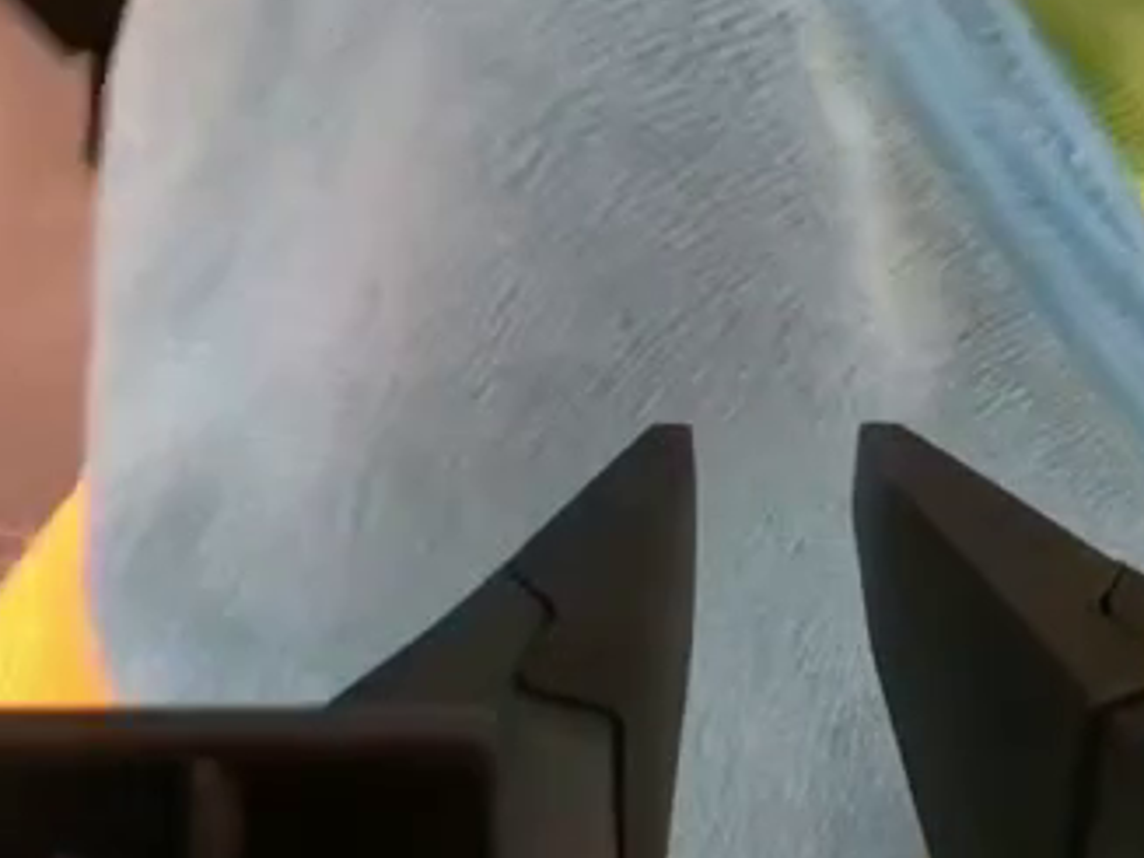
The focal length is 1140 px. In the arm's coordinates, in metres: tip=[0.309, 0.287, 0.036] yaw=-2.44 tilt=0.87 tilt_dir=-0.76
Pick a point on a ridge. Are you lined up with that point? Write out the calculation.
Ridge: pixel (876, 232)
Where the gripper would land if lowered straight down: (801, 572)
Offset right in the image ~ 0.012 m
Offset up in the image ~ 0.037 m
Image right, in the arm's axes = (cos(yaw), sin(yaw)) = (cos(-2.44), sin(-2.44)) = (-0.764, -0.645)
Image up, in the arm's axes = (-sin(yaw), cos(yaw)) = (0.645, -0.764)
Move = offset right * image right + offset up * image up = 0.012 * (-0.764, -0.645) + 0.037 * (0.645, -0.764) = (0.015, -0.036) m
Goal = tip + move = (0.309, 0.287) + (0.015, -0.036) = (0.324, 0.251) m
Length of the move = sqrt(0.015**2 + (-0.036)**2) = 0.039 m
Lined up (within 0.02 m)? 0.039 >= 0.02, so no
